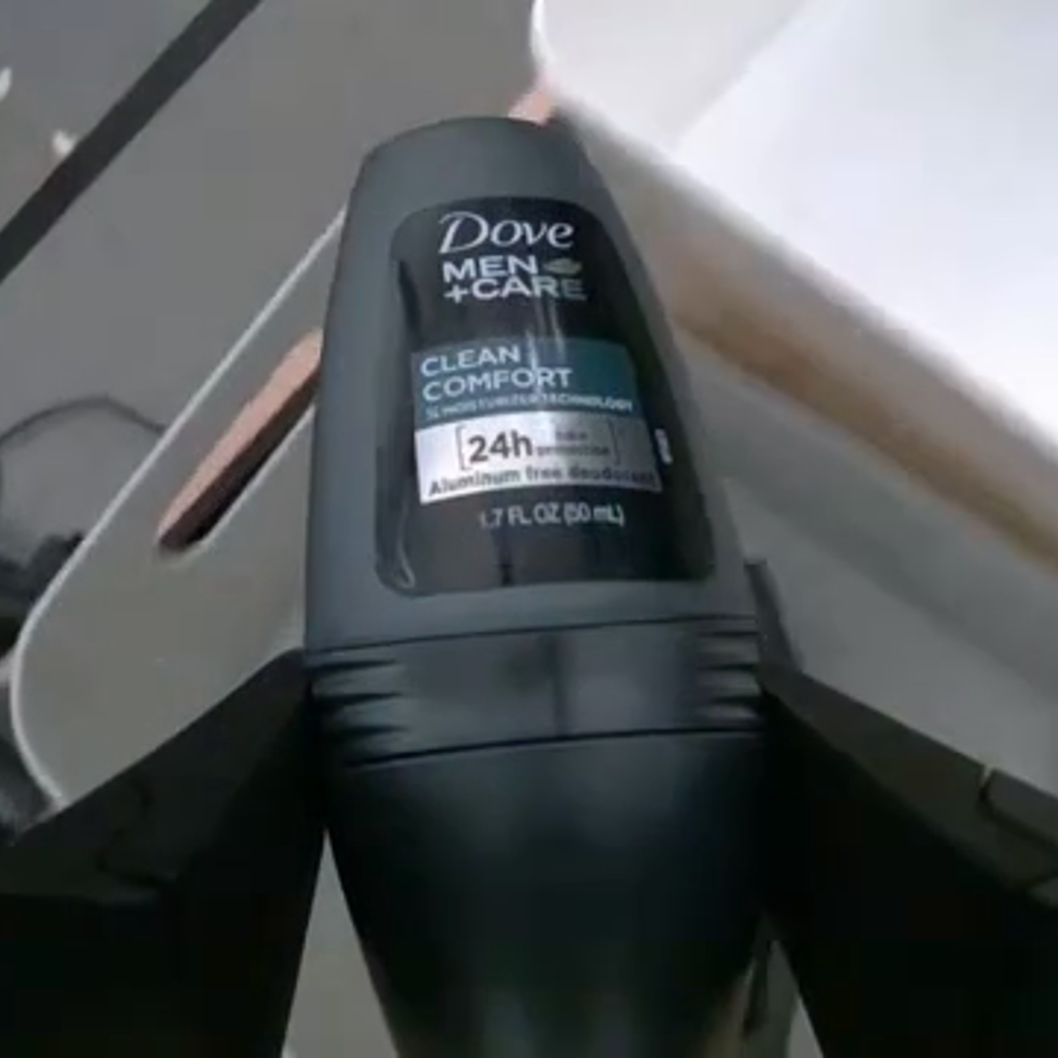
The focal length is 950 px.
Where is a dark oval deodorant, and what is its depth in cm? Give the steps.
Location: (533, 645)
Endpoints: (310, 589), (745, 589)
Apparent size = 745 - 310 = 435 px
Actual size ≈ 4.2 cm
Depth = focal length × actual size / apparent size = 950 × 4.2 / 435 = 9.2 cm
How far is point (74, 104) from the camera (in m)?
1.351
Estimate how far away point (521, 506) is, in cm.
8.8
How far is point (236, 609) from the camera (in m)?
0.211
